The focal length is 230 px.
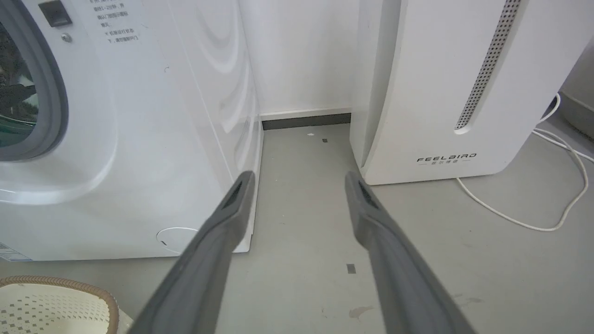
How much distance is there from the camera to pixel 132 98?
0.246m

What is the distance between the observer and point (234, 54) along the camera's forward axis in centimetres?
51.4

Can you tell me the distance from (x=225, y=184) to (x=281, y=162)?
39.3 cm

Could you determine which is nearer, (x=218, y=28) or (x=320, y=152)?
(x=218, y=28)

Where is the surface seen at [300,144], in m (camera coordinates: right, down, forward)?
(0.019, -0.076, 0.815)

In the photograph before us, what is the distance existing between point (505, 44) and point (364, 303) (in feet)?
1.709

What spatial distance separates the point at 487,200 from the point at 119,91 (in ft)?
2.559

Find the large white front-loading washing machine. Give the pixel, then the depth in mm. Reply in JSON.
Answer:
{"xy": [153, 139], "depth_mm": 283}

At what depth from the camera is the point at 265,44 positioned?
27.38 inches

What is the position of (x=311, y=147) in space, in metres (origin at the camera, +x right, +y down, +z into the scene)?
(0.058, -0.063, 0.796)

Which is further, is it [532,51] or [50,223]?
[50,223]

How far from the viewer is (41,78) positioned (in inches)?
9.56

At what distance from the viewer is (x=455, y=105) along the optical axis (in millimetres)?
442

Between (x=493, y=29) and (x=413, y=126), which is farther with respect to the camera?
(x=413, y=126)

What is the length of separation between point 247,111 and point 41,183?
1.382 ft

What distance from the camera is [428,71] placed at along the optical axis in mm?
394

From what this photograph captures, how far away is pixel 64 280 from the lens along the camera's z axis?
345 millimetres

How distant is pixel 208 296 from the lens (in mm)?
60
